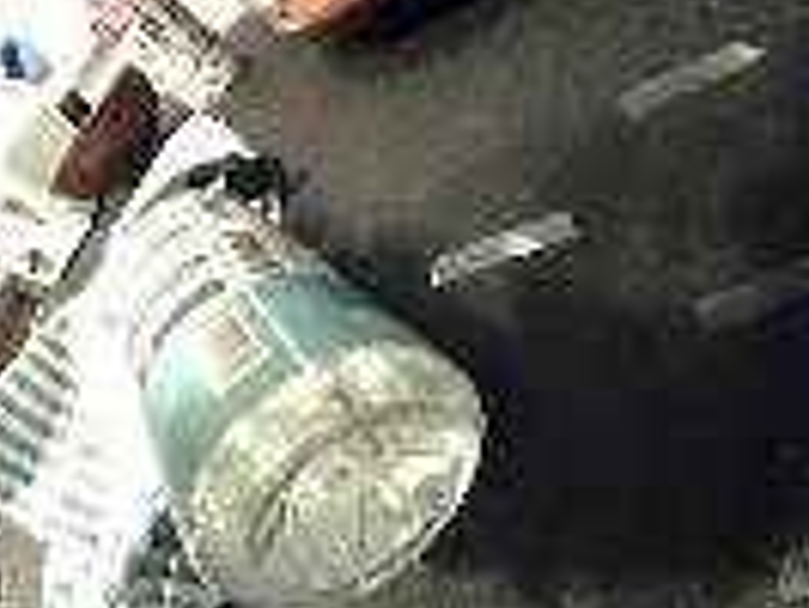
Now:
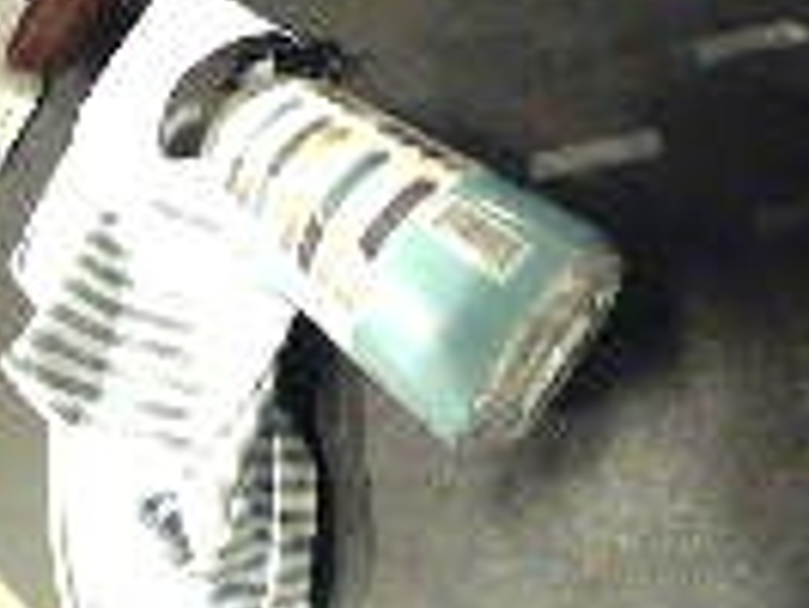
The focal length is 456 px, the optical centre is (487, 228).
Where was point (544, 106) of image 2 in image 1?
[468, 196]
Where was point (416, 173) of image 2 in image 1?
[213, 277]
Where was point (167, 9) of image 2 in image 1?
[183, 139]
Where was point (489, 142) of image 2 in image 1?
[401, 246]
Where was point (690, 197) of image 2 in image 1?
[613, 287]
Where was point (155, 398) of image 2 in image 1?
[76, 493]
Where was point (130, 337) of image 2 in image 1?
[66, 434]
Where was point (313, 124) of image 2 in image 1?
[173, 230]
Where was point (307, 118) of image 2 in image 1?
[173, 225]
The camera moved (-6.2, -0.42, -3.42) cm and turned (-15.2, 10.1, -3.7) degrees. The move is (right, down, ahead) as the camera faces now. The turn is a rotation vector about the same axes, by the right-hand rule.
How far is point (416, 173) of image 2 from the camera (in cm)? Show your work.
Same point in image 1: (213, 277)
Lens distortion: too large to triangulate
Depth: about 12.0 cm
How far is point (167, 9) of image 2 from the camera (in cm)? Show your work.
Same point in image 1: (183, 139)
Lens distortion: too large to triangulate
Depth: about 32.5 cm
